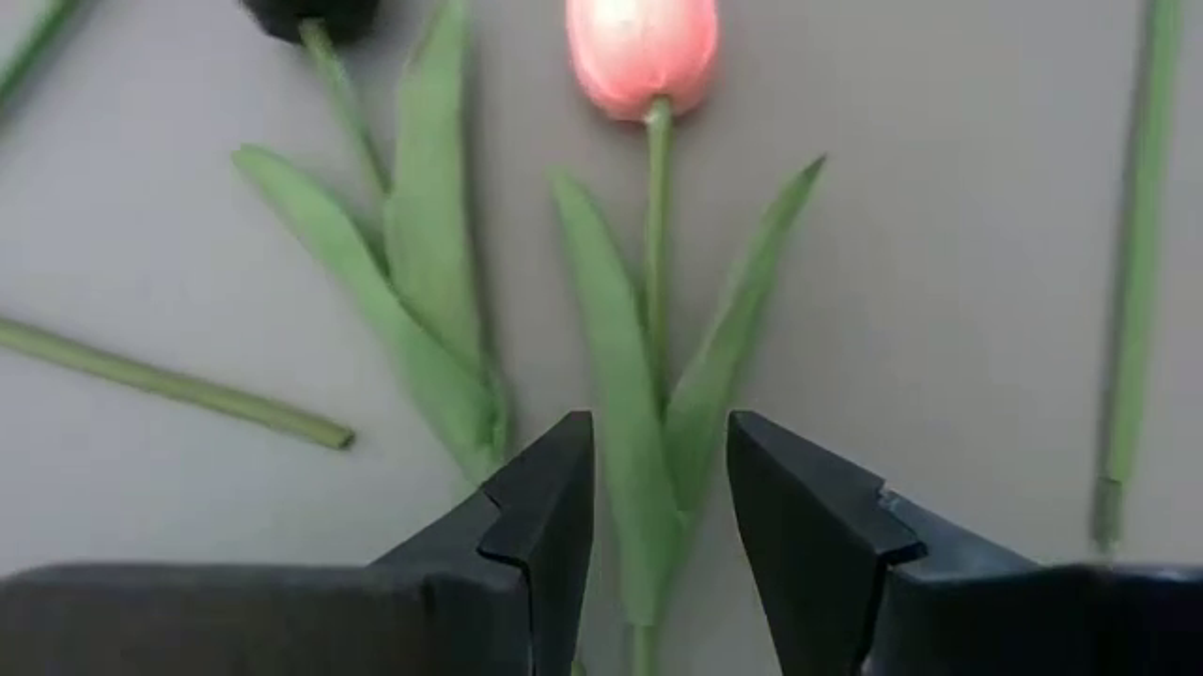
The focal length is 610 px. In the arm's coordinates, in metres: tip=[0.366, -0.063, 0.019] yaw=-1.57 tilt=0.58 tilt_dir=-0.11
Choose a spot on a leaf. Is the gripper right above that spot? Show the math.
Leaf: at (700, 402)
Where the gripper would land: (651, 454)
Gap right in the picture ≈ 0.010 m
Gap up in the picture ≈ 0.011 m
Picture right, in the arm's axes = (cos(yaw), sin(yaw)) = (cos(-1.57), sin(-1.57)) = (0.001, -1.000)
Picture up, in the arm's axes = (-sin(yaw), cos(yaw)) = (1.000, 0.001)
Move = gap right × picture right + gap up × picture up = 0.010 × (0.001, -1.000) + 0.011 × (1.000, 0.001) = (0.011, -0.010) m
Target = tip + move = (0.366, -0.063) + (0.011, -0.010) = (0.377, -0.073) m
Distance to move = √(0.011² + (-0.010)²) = 0.015 m
Lined up (within 0.02 m)? 0.015 < 0.02, so yes
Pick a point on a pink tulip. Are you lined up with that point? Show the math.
Pink tulip: at (641, 40)
Where the gripper would land: (651, 454)
Gap right in the picture ≈ -0.004 m
Gap up in the picture ≈ 0.079 m
Picture right, in the arm's axes = (cos(yaw), sin(yaw)) = (cos(-1.57), sin(-1.57)) = (0.001, -1.000)
Picture up, in the arm's axes = (-sin(yaw), cos(yaw)) = (1.000, 0.001)
Move = gap right × picture right + gap up × picture up = -0.004 × (0.001, -1.000) + 0.079 × (1.000, 0.001) = (0.079, 0.004) m
Target = tip + move = (0.366, -0.063) + (0.079, 0.004) = (0.445, -0.059) m
Distance to move = √(0.079² + 0.004²) = 0.079 m
Lined up (within 0.02 m)? 0.079 ≥ 0.02, so no
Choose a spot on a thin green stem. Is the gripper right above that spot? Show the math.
Thin green stem: at (1155, 106)
Where the gripper would land: (651, 454)
Gap right in the picture ≈ 0.132 m
Gap up in the picture ≈ 0.088 m
Picture right, in the arm's axes = (cos(yaw), sin(yaw)) = (cos(-1.57), sin(-1.57)) = (0.001, -1.000)
Picture up, in the arm's axes = (-sin(yaw), cos(yaw)) = (1.000, 0.001)
Move = gap right × picture right + gap up × picture up = 0.132 × (0.001, -1.000) + 0.088 × (1.000, 0.001) = (0.088, -0.132) m
Target = tip + move = (0.366, -0.063) + (0.088, -0.132) = (0.454, -0.195) m
Distance to move = √(0.088² + (-0.132)²) = 0.159 m
Lined up (within 0.02 m)? 0.159 ≥ 0.02, so no
